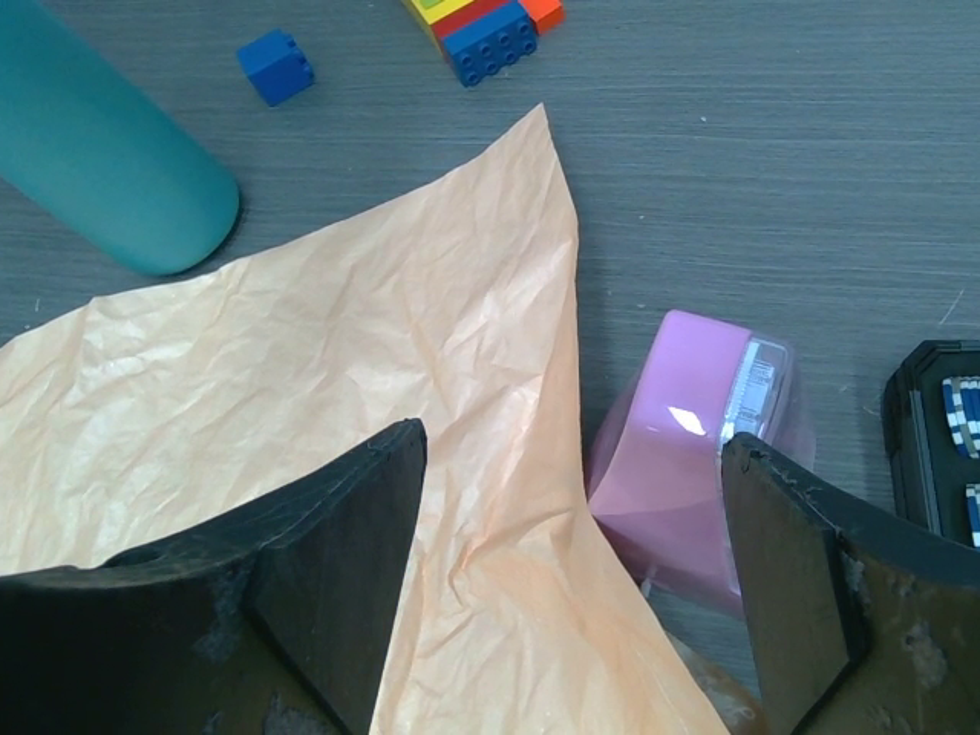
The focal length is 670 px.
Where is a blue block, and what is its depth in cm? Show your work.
Position in the image: (274, 65)
Edge pixels: (251, 81), (301, 51)
Size in the image = sqrt((301 - 251)^2 + (81 - 51)^2) = 58 px
True size: about 4.4 cm
Distance = focal length * true size / size in the image = 670 * 4.4 / 58 = 50.8 cm
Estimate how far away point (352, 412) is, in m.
0.402
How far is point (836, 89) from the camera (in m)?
0.447
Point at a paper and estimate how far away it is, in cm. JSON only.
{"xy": [147, 412], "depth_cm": 42.5}
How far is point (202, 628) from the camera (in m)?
0.064
